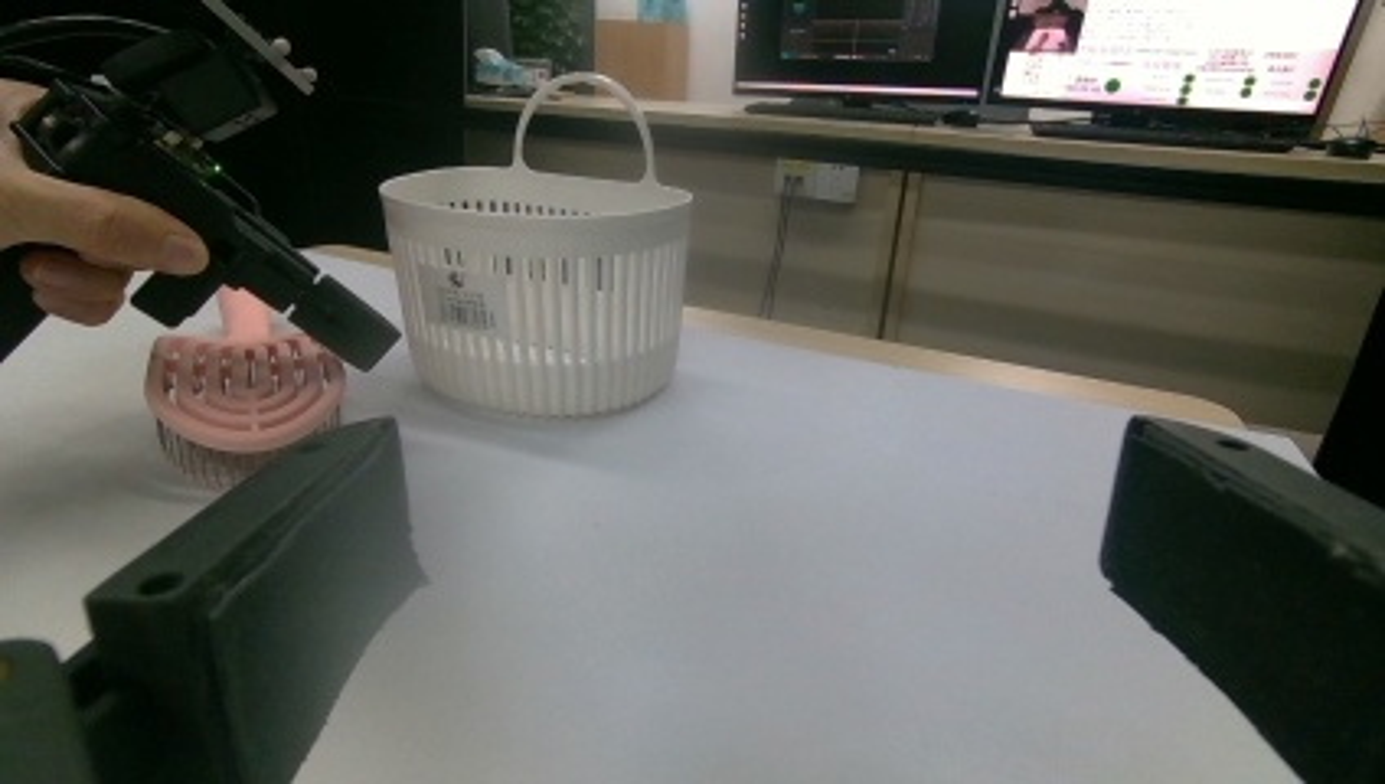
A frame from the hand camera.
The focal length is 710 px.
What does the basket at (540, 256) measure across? Approximately 14.5 cm
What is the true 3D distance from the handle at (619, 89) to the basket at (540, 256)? Approximately 12.8 cm
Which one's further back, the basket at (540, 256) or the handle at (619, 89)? The handle
